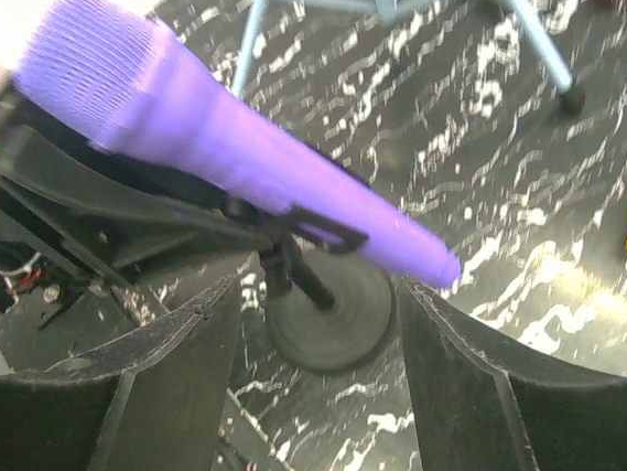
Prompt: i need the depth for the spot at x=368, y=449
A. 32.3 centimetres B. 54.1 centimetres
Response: A.

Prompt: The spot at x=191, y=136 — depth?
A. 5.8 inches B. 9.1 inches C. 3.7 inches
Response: A.

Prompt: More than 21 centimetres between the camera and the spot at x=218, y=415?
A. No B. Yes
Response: A.

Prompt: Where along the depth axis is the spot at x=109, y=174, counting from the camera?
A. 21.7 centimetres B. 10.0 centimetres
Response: A.

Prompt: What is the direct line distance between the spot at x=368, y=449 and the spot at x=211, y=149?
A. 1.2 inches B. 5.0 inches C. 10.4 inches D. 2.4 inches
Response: C.

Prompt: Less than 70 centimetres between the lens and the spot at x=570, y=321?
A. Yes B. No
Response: A.

